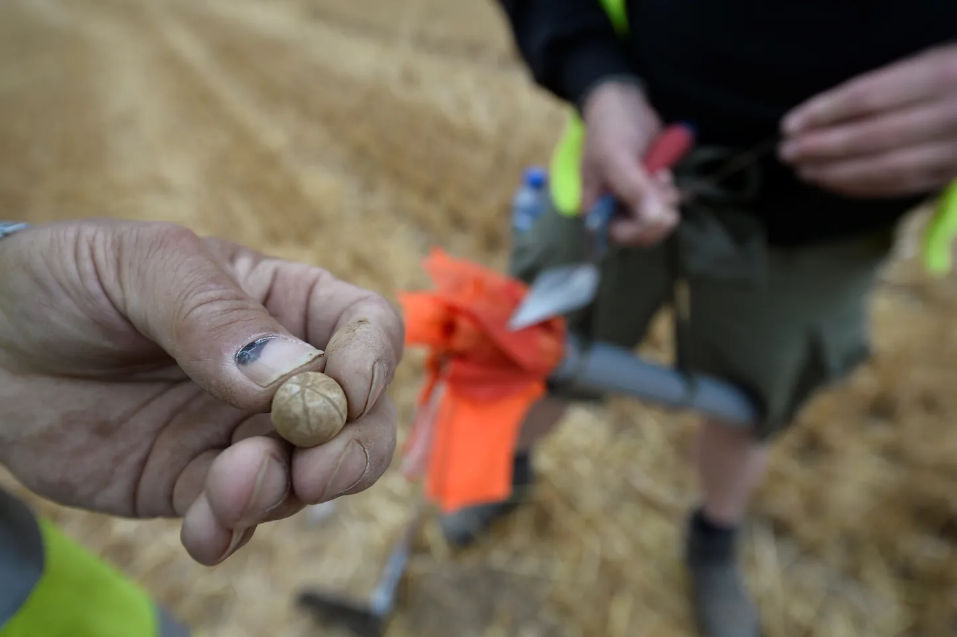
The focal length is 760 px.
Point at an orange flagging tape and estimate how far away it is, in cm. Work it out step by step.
Position in the image: (474, 379)
Edges: (466, 504), (478, 265)
Span in pixels = √((478 - 466)² + (504 - 265)²) = 239 px
True span ≈ 28.1 cm
Depth = focal length · true span / span in pixels = 760 · 28.1 / 239 = 89.4 cm
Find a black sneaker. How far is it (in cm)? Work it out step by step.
Position in the image: (490, 511)
Edges: (447, 541), (532, 472)
Span in pixels = √((532 - 447)² + (541 - 472)²) = 109 px
True span ≈ 17.9 cm
Depth = focal length · true span / span in pixels = 760 · 17.9 / 109 = 124.8 cm
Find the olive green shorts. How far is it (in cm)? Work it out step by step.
Position in the image: (729, 300)
Edges: (513, 257), (866, 329)
Span in pixels = √((866 - 513)² + (329 - 257)²) = 360 px
True span ≈ 46.6 cm
Depth = focal length · true span / span in pixels = 760 · 46.6 / 360 = 98.4 cm
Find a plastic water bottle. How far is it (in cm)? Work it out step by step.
Position in the image: (529, 199)
Edges: (519, 233), (539, 167)
Span in pixels = √((539 - 519)² + (233 - 167)²) = 69 px
True span ≈ 10.4 cm
Depth = focal length · true span / span in pixels = 760 · 10.4 / 69 = 114.6 cm
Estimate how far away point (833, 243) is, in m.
0.90
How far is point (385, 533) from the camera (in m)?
1.25
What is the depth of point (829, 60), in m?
0.80
